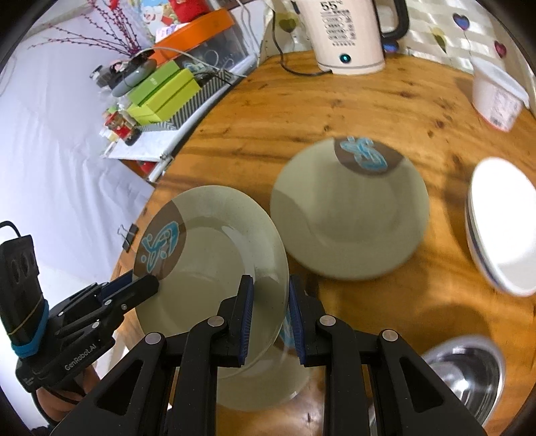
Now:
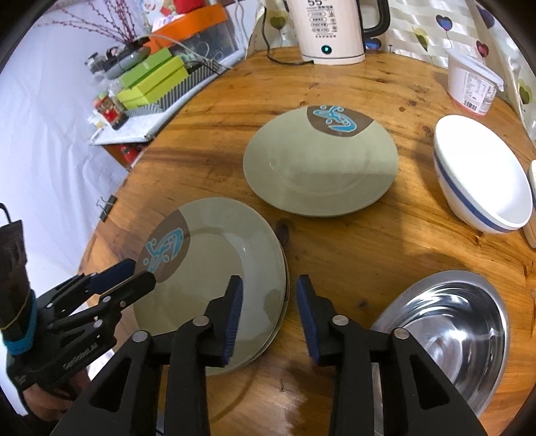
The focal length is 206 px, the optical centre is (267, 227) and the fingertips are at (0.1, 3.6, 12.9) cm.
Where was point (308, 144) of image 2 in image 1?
[338, 187]
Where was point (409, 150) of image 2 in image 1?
[439, 188]
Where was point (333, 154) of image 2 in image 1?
[364, 199]
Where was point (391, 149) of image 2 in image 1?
[422, 196]
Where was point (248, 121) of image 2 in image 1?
[270, 150]
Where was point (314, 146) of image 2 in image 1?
[344, 189]
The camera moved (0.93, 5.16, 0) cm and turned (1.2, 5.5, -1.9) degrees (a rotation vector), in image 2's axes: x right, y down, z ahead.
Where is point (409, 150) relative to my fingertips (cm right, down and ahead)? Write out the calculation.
In image 1: (439, 188)
Lens distortion: too large to triangulate
Depth by eye ≈ 17.0 cm
Right of the camera ≈ 15.1 cm
Down from the camera ≈ -8.3 cm
Offset = (right, down, depth) − fingertips = (15.1, -8.3, 17.0) − (0.1, 3.6, 12.9) = (15.0, -11.9, 4.1) cm
Would the fingertips close on that exact spot? no
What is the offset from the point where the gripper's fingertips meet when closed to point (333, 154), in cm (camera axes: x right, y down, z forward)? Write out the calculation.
In image 1: (364, 199)
Lens distortion: too large to triangulate
Depth by eye ≈ 18.4 cm
Right of the camera ≈ 6.4 cm
Down from the camera ≈ -7.1 cm
Offset = (right, down, depth) − fingertips = (6.4, -7.1, 18.4) − (0.1, 3.6, 12.9) = (6.3, -10.7, 5.5) cm
Would the fingertips close on that exact spot? no
